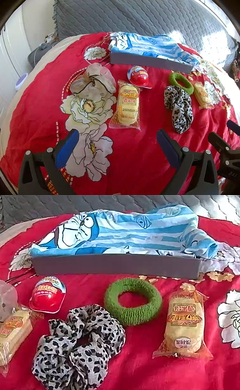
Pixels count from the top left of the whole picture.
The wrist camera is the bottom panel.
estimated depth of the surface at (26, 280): 35.8 centimeters
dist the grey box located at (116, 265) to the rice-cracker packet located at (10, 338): 19.2 centimeters
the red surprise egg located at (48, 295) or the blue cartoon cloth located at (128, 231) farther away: The blue cartoon cloth
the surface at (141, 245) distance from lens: 39.4 centimeters
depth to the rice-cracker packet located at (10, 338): 20.8 centimeters
